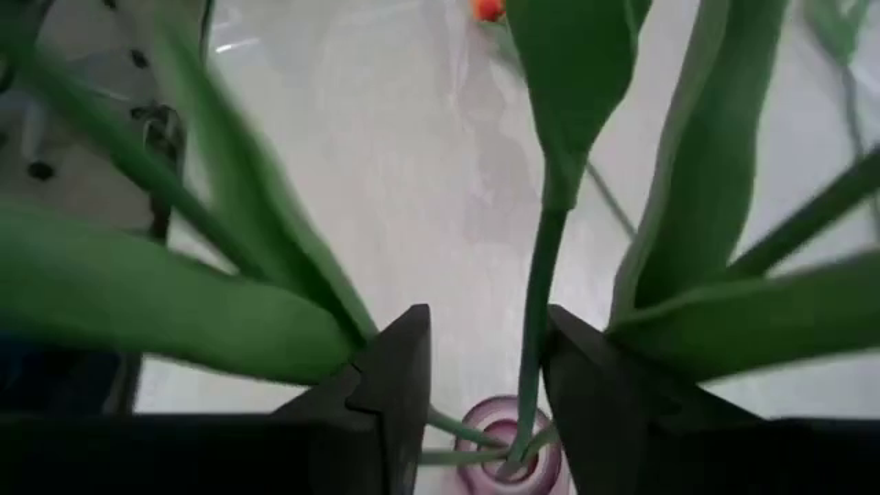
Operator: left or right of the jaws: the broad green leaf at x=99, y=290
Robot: left
